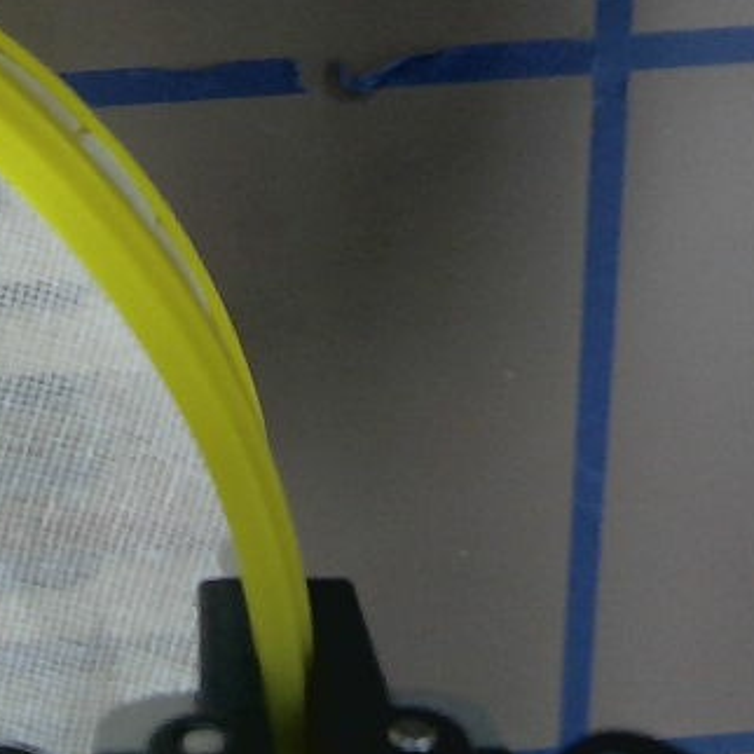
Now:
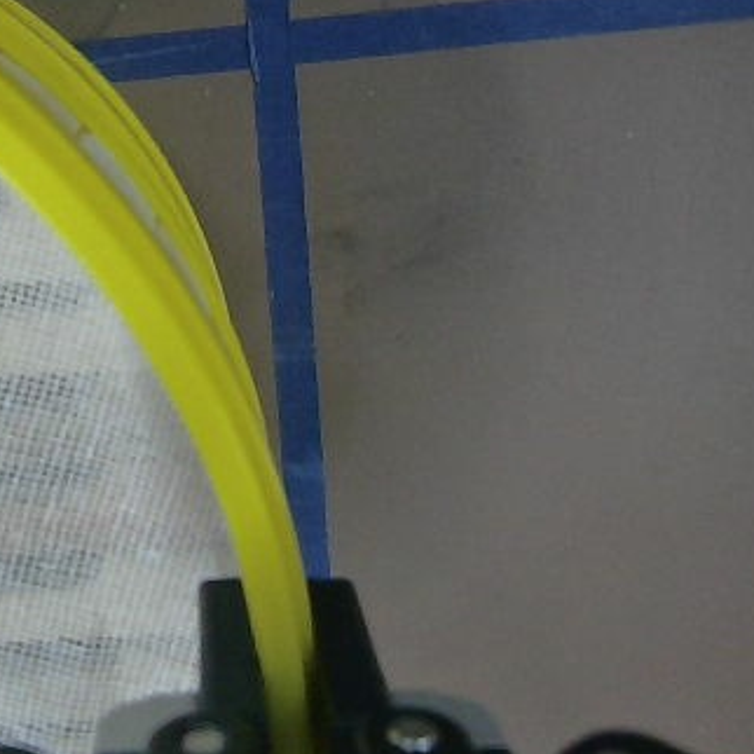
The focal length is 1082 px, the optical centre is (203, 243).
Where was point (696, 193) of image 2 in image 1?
hidden
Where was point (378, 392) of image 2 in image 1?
out of view
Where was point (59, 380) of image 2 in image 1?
moved
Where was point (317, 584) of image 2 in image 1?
on the gripper
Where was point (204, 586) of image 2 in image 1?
moved
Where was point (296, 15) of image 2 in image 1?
out of view
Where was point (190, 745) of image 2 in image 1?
on the gripper
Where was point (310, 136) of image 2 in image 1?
out of view
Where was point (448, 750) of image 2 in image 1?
on the gripper
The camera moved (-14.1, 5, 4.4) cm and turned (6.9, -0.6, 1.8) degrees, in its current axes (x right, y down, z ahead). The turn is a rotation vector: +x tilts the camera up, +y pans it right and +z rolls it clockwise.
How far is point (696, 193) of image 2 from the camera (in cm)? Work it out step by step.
Same point in image 1: hidden, so can't triangulate
Estimated depth ≈ 25.6 cm
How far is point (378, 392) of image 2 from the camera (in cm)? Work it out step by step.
Same point in image 1: out of view, so can't triangulate
Estimated depth ≈ 26.4 cm
